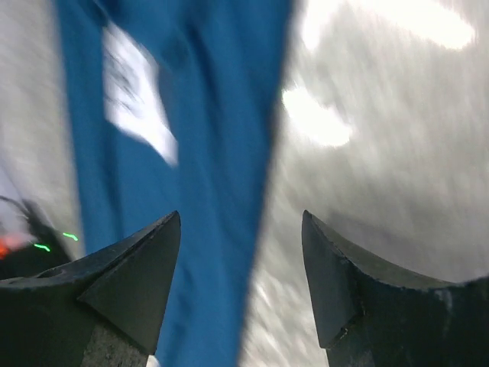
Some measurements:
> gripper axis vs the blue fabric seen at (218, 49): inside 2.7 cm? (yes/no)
No.
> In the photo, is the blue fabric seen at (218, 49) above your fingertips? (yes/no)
Yes.
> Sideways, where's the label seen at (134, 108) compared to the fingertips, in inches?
Something like 3.3 in left.
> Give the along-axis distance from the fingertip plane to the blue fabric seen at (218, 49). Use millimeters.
The blue fabric seen at (218, 49) is 71 mm ahead.
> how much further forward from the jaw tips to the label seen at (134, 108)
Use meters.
0.108 m more.
